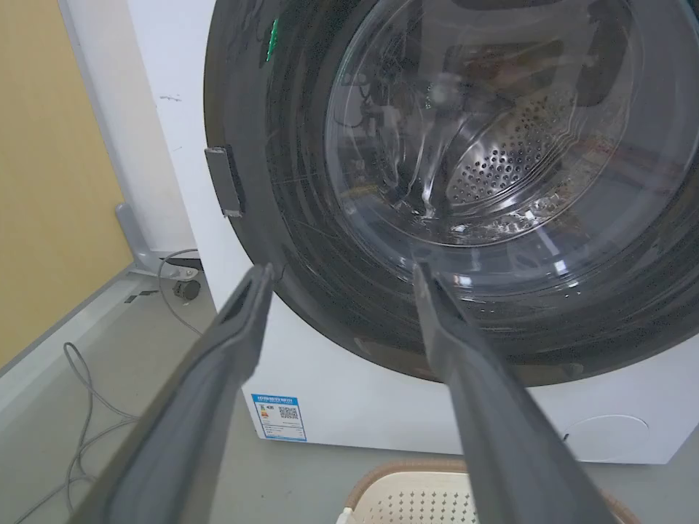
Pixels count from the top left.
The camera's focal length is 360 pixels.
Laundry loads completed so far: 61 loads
### delta depth the white machine at [339, 414] vs the point at [508, 303]? In millimetres, please. No need to be exact.
The white machine at [339, 414] is 143mm farther back.

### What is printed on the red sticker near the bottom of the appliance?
The sticker is blue and white, not red.

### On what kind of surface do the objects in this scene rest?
A plain grey floor.

### How far back from the lens is the point at [586, 340]? In millimetres, please. No need to be exact.
Its depth is about 342mm.

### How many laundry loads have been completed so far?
A total of 61 loads have been completed so far.

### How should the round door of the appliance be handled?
Pull it gently by its edge and swing it slowly, without forcing the hinge.

